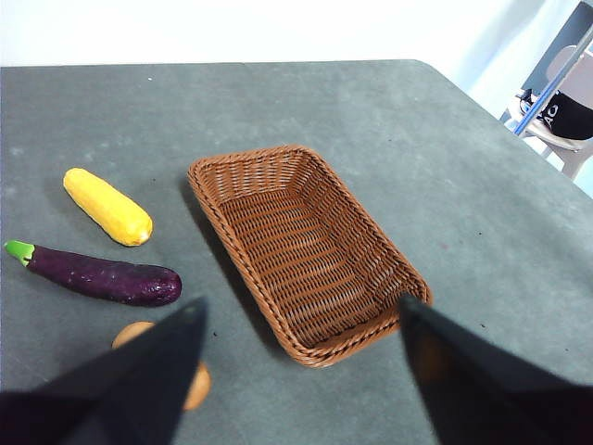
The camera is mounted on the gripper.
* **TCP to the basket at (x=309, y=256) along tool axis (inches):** 15
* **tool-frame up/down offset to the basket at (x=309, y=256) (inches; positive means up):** -6
